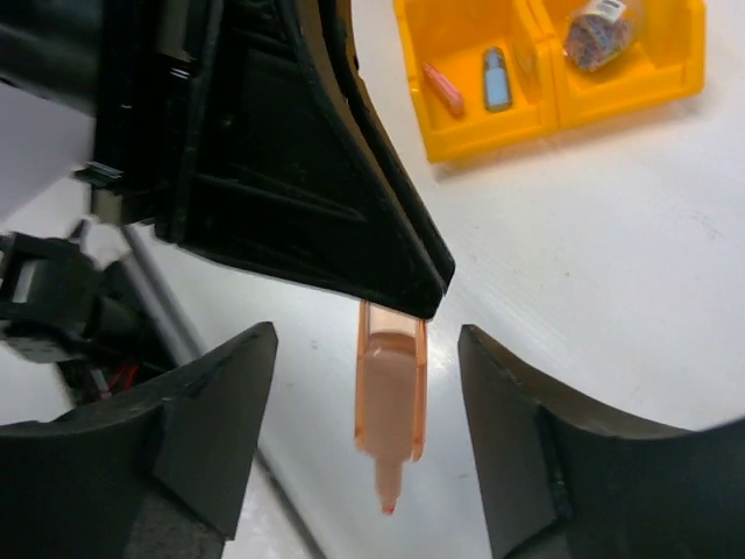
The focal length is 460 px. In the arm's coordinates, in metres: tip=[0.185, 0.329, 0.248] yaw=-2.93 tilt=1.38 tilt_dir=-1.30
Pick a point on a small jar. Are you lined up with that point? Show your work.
Small jar: at (600, 28)
Where the gripper would land if lowered straight down: (372, 343)
Error right in the image ~ 0.160 m
Error up in the image ~ 0.343 m
Image right, in the arm's axes = (cos(yaw), sin(yaw)) = (cos(-2.93), sin(-2.93)) = (-0.978, -0.210)
Image up, in the arm's axes = (-sin(yaw), cos(yaw)) = (0.210, -0.978)
Move = error right * image right + error up * image up = 0.160 * (-0.978, -0.210) + 0.343 * (0.210, -0.978) = (-0.084, -0.369) m
Target = tip + move = (0.185, 0.329) + (-0.084, -0.369) = (0.101, -0.040) m
Length of the move = sqrt((-0.084)**2 + (-0.369)**2) = 0.378 m
Lined up (within 0.02 m)? 0.378 >= 0.02, so no
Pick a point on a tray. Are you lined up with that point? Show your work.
Tray: at (605, 111)
Where the gripper would land if lowered straight down: (372, 343)
Error right in the image ~ 0.150 m
Error up in the image ~ 0.265 m
Image right, in the arm's axes = (cos(yaw), sin(yaw)) = (cos(-2.93), sin(-2.93)) = (-0.978, -0.210)
Image up, in the arm's axes = (-sin(yaw), cos(yaw)) = (0.210, -0.978)
Move = error right * image right + error up * image up = 0.150 * (-0.978, -0.210) + 0.265 * (0.210, -0.978) = (-0.091, -0.291) m
Target = tip + move = (0.185, 0.329) + (-0.091, -0.291) = (0.094, 0.038) m
Length of the move = sqrt((-0.091)**2 + (-0.291)**2) = 0.305 m
Lined up (within 0.02 m)? 0.305 >= 0.02, so no
